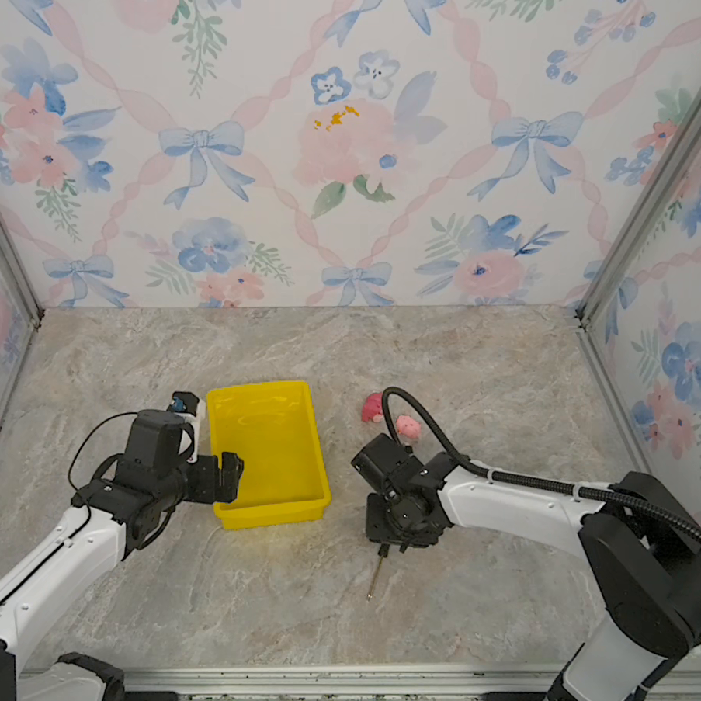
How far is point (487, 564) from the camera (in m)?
0.894
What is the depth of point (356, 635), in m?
0.829
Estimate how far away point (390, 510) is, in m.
0.788
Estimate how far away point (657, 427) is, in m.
1.048
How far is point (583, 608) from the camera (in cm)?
85.2
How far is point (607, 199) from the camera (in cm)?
104.9
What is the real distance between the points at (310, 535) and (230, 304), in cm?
54.4
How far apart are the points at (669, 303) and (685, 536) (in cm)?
67.7
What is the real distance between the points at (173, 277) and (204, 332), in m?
0.130
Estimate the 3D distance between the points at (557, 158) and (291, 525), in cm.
76.7
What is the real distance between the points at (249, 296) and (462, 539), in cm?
63.7
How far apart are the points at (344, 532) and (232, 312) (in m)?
0.529
